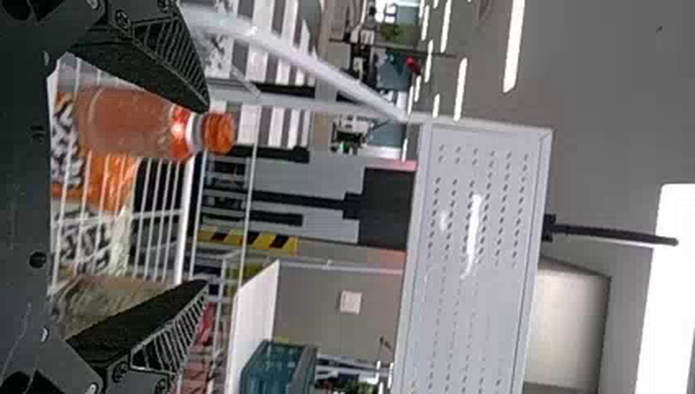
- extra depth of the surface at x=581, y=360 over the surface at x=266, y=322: 0.49 m.
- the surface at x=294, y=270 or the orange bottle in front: The orange bottle.
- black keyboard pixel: Not in frame.
